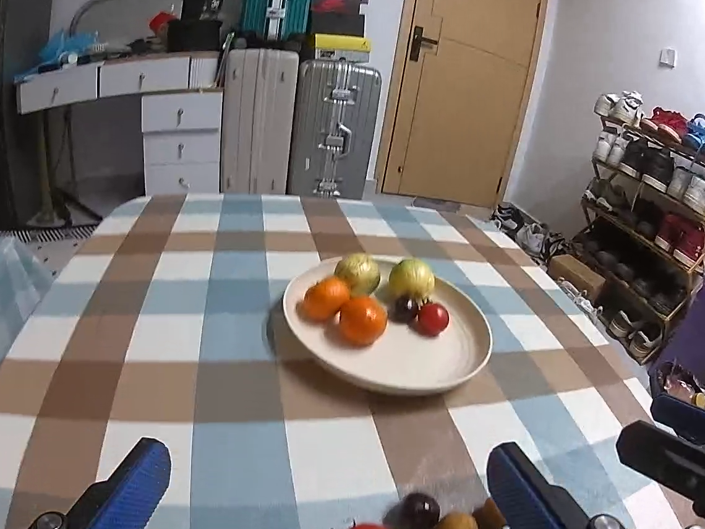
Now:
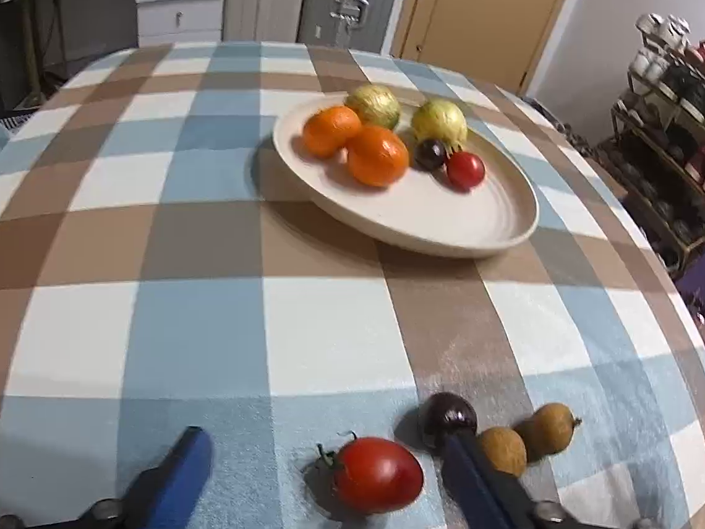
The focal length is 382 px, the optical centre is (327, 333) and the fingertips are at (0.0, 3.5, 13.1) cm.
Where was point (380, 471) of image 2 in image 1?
out of view
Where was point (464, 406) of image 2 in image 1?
[430, 501]
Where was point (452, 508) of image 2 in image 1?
out of view
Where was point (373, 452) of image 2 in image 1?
out of view
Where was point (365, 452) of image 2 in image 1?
out of view
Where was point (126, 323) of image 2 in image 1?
[189, 455]
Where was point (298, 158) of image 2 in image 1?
[302, 323]
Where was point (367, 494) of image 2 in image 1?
out of view
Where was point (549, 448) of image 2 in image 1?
[500, 524]
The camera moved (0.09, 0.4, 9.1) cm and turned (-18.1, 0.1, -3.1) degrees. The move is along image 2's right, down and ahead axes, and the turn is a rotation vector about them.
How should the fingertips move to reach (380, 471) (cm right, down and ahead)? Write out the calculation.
Same point in image 1: out of view, so can't triangulate
Depth ≈ 13.7 cm
Right of the camera ≈ 2.0 cm
Down from the camera ≈ 5.2 cm
Offset = (right, down, depth) − fingertips = (2.0, 5.2, 13.7) − (0.0, 3.5, 13.1) = (2.0, 1.7, 0.6) cm
Would the fingertips close on that exact spot? no
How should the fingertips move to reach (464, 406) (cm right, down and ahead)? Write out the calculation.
Same point in image 1: (430, 501)
Lens distortion: large, but it has little effect on this depth
With the camera's turn undone = (430, 501) rotated by (18.1, -0.1, 3.1) degrees = (416, 375)
Disparity in x = 416 − 464 = -48 px
Pixels from centre = 416 − 327 = 89 px
Depth = (focal length × move right − pixels from centre × move ahead) ÷ disparity = (382 × 0.09 − 89 × 9.1) ÷ (-48) = (34.38 − 809.9) ÷ (-48) = -775.52 ÷ (-48) = 16.2 cm
Right of the camera ≈ 6.2 cm
Down from the camera ≈ 3.3 cm
Offset = (right, down, depth) − fingertips = (6.2, 3.3, 16.2) − (0.0, 3.5, 13.1) = (6.2, -0.2, 3.1) cm
Would the fingertips close on that exact spot? no
